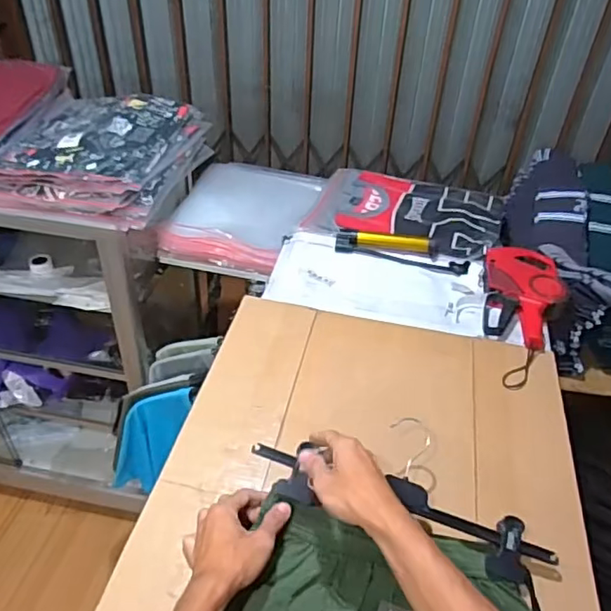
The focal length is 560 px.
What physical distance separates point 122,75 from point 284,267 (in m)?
1.56

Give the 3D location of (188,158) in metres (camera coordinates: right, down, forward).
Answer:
(-0.252, -0.317, 1.206)

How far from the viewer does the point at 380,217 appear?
114.5 cm

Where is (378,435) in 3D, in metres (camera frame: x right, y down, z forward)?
(0.094, 0.169, 0.726)

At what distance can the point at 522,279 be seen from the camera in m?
0.94

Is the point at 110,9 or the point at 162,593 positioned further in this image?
the point at 110,9

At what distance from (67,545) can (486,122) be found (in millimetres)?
1893

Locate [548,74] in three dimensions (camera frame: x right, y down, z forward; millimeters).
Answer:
(788, -750, 1813)

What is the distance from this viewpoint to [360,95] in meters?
2.01

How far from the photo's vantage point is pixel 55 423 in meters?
1.70

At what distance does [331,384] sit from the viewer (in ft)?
2.61

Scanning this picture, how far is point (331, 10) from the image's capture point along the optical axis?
1865 mm

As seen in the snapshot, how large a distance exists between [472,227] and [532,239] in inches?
5.78

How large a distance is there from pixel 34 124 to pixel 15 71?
15.9cm

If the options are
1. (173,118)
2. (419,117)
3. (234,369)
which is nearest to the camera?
(234,369)

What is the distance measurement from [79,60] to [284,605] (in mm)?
2210

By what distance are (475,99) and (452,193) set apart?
87.9cm

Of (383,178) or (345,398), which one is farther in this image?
(383,178)

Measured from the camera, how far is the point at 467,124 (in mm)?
1981

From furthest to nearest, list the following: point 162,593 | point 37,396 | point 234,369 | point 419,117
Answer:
1. point 419,117
2. point 37,396
3. point 234,369
4. point 162,593

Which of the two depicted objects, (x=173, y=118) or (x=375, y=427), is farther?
(x=173, y=118)

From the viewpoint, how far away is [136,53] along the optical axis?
2103 millimetres

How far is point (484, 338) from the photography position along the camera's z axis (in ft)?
2.93
